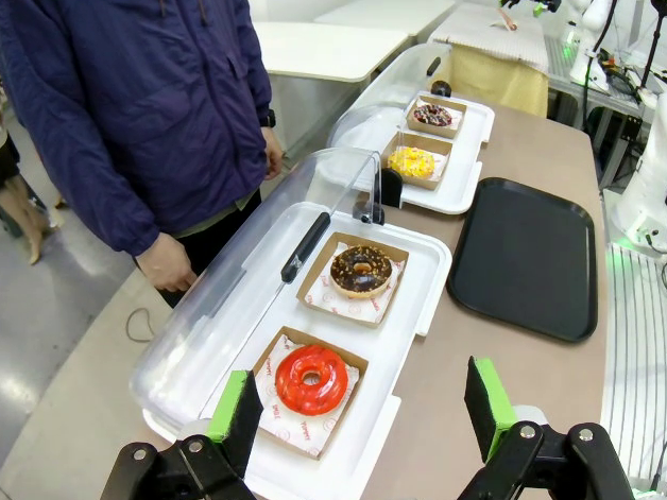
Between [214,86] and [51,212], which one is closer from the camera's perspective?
[214,86]

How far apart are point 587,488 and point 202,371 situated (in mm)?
516

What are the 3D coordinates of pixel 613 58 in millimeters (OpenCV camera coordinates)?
(1633, -1127, 1619)

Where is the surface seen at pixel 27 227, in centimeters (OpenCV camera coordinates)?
(-189.7, -14.9, 184.6)

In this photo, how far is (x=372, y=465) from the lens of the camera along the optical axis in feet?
1.291

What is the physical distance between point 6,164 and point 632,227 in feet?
8.752

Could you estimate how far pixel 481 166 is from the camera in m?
0.751

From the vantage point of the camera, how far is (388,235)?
637 mm

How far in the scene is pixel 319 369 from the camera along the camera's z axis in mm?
467

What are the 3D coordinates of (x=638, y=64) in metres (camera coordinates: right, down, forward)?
(1.891, -1.165, 1.631)

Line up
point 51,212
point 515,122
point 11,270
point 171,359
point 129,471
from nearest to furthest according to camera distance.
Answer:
point 129,471
point 171,359
point 515,122
point 11,270
point 51,212

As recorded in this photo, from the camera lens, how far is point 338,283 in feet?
1.847

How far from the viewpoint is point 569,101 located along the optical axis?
6.235 feet

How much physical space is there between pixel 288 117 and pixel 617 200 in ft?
6.081

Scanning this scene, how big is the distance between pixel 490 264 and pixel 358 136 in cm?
34.1

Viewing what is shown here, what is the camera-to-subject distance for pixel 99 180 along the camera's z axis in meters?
0.489

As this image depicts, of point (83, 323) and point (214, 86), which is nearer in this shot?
point (214, 86)

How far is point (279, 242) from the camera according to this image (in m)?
0.649

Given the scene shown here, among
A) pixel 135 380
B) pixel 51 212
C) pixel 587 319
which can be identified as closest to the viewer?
pixel 135 380

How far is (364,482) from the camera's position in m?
0.382

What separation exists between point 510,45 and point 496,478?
1926 mm

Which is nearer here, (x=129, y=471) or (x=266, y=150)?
(x=129, y=471)

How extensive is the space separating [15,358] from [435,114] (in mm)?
2150
